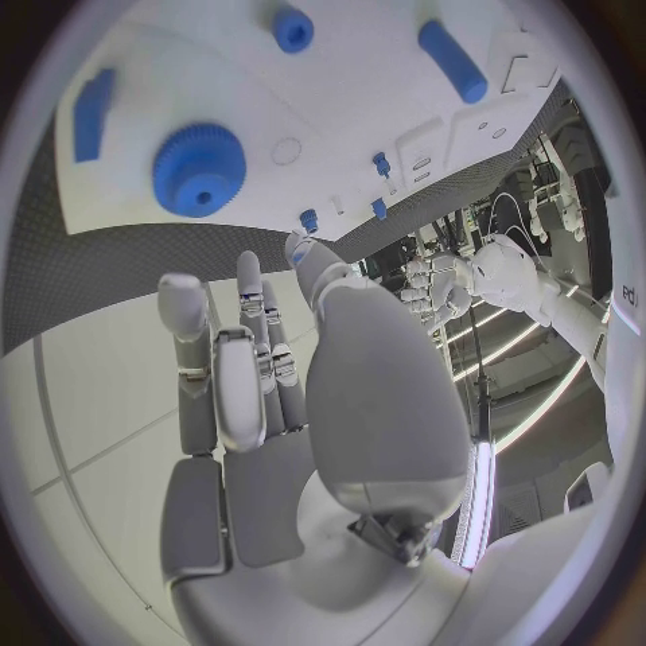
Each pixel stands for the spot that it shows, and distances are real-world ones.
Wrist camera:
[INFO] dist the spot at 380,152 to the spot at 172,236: 212 millimeters.
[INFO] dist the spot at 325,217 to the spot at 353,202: 44 millimeters.
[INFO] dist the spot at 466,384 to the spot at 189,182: 3570 millimeters.
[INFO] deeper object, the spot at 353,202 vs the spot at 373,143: The spot at 353,202.
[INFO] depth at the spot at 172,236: 132 millimeters.
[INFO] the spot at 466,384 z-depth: 2395 millimeters.
